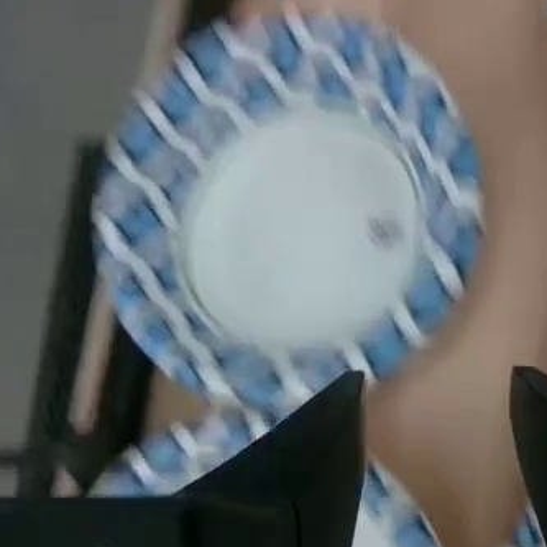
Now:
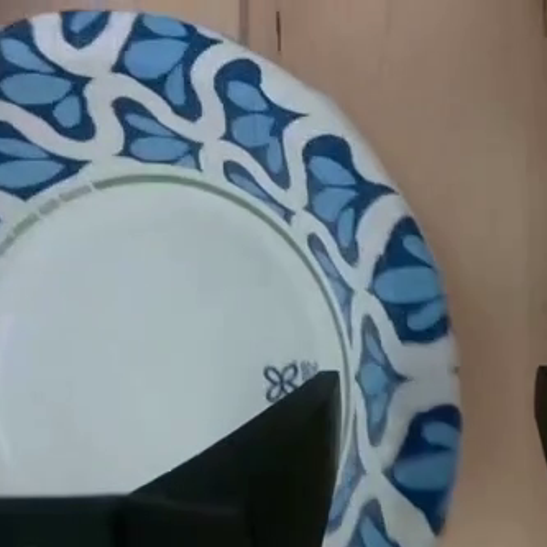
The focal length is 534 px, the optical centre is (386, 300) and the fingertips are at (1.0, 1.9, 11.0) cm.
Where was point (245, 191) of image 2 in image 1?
[379, 129]
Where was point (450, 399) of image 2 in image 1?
[477, 220]
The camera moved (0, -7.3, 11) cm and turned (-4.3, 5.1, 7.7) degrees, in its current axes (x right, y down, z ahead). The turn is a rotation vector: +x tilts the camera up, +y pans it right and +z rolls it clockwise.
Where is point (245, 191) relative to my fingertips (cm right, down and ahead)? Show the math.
Same point in image 1: (379, 129)
Lens distortion: small
Without the rotation = (379, 129) rotated by (4.3, -5.1, -7.7) degrees = (304, 88)
Disparity in y = 88 - 191 = -103 px
Pixels from centre = 88 - 300 = -212 px
Depth = (focal length * move down - pixels from centre * move ahead) / disparity = (534 * (-7.3) - (-212) * 11) / (-103) = (-3898.2 - (-2332)) / (-103) = -1566.2 / (-103) = 15.2 cm
Right of the camera = (x - centre x) * depth / focal length = (245 - 386) * 15.2 / 534 = -4.0 cm
Down from the camera = (y - centre y) * depth / focal length = (191 - 300) * 15.2 / 534 = -3.1 cm
Offset = (right, down, depth) - fingertips = (-4.0, -3.1, 15.2) - (1.0, 1.9, 11.0) = (-5.0, -5.0, 4.2) cm
Between the fingers? no
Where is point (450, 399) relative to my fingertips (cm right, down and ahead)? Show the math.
Same point in image 1: (477, 220)
Lens distortion: small
Without the rotation = (477, 220) rotated by (4.3, -5.1, -7.7) degrees = (416, 171)
Disparity in y = 171 - 399 = -228 px
Pixels from centre = 171 - 300 = -129 px
Depth = (focal length * move down - pixels from centre * move ahead) / disparity = (534 * (-7.3) - (-129) * 11) / (-228) = (-3898.2 - (-1419)) / (-228) = -2479.2 / (-228) = 10.9 cm
Right of the camera = (x - centre x) * depth / focal length = (450 - 386) * 10.9 / 534 = 1.3 cm
Down from the camera = (y - centre y) * depth / focal length = (399 - 300) * 10.9 / 534 = 2.0 cm
Offset = (right, down, depth) - fingertips = (1.3, 2.0, 10.9) - (1.0, 1.9, 11.0) = (0.3, 0.1, -0.1) cm
Between the fingers? yes
